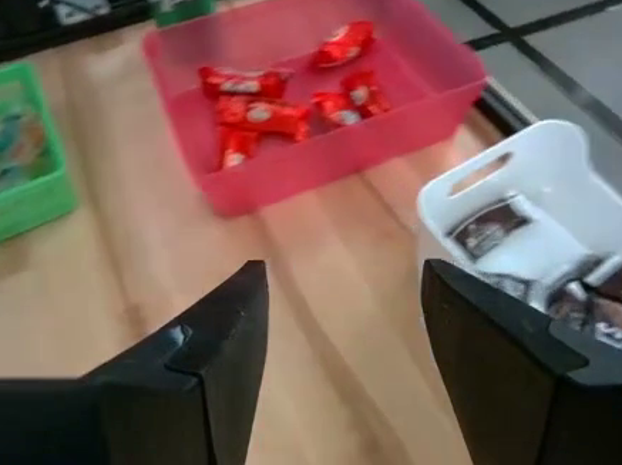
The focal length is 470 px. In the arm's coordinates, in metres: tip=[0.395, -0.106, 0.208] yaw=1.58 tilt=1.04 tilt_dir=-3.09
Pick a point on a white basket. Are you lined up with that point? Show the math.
White basket: at (572, 260)
Spot straight below the gripper: (350, 458)
Error right in the picture ≈ 0.168 m
Error up in the picture ≈ 0.127 m
Picture right, in the arm's axes = (cos(yaw), sin(yaw)) = (cos(1.58), sin(1.58)) = (-0.009, 1.000)
Picture up, in the arm's axes = (-sin(yaw), cos(yaw)) = (-1.000, -0.009)
Move = error right × picture right + error up × picture up = 0.168 × (-0.009, 1.000) + 0.127 × (-1.000, -0.009) = (-0.129, 0.167) m
Goal = tip + move = (0.395, -0.106) + (-0.129, 0.167) = (0.266, 0.061) m
Distance to move = √((-0.129)² + 0.167²) = 0.211 m
Lined up (within 0.02 m)? 0.211 ≥ 0.02, so no
